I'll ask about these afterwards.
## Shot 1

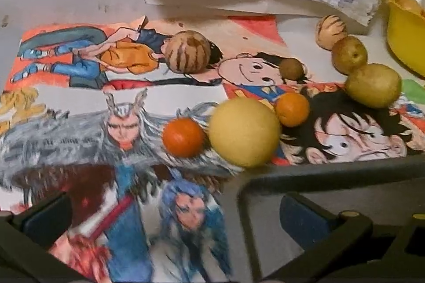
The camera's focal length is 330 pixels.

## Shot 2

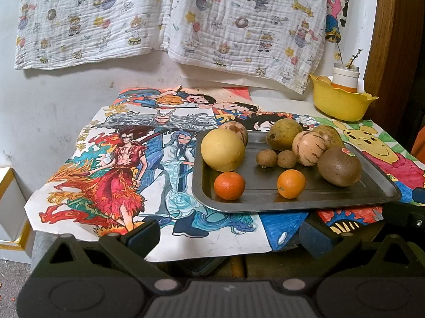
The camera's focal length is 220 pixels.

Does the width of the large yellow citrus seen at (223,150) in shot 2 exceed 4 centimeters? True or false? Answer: True.
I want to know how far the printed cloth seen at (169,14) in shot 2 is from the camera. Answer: Somewhere near 43.7 centimeters.
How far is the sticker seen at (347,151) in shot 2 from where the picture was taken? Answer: 27.3 centimeters or so.
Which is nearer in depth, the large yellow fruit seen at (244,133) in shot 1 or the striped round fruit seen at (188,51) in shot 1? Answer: The large yellow fruit is the nearer one.
